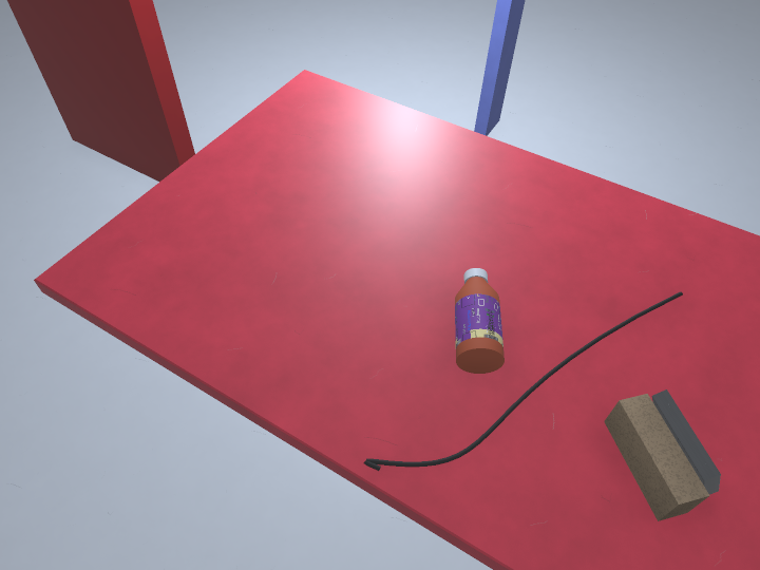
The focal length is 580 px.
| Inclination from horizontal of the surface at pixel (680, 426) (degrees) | 28 deg |
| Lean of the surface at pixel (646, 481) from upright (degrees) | 0 deg |
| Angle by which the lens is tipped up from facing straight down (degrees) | 39 deg |
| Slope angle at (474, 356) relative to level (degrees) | 90 deg |
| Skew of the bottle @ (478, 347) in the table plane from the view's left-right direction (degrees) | 86 deg |
